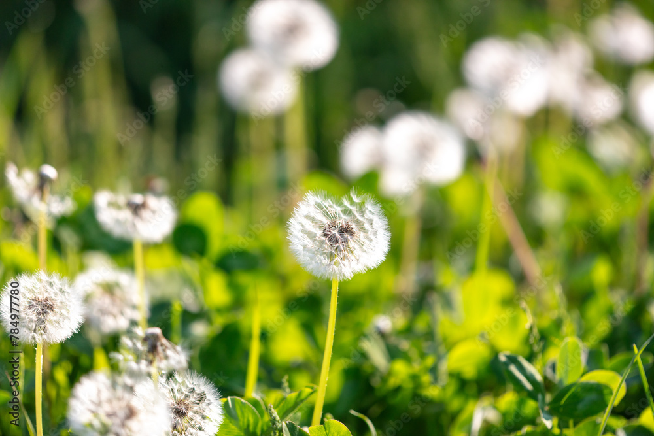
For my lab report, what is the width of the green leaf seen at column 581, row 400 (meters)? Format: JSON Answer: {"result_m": 0.017}
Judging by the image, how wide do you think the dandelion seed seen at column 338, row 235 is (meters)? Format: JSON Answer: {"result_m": 0.045}
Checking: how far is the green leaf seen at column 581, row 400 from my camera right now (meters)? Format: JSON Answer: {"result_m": 0.426}
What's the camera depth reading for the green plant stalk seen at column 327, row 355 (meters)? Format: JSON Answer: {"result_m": 0.386}
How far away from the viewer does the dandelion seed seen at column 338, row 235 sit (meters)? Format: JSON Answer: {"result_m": 0.395}
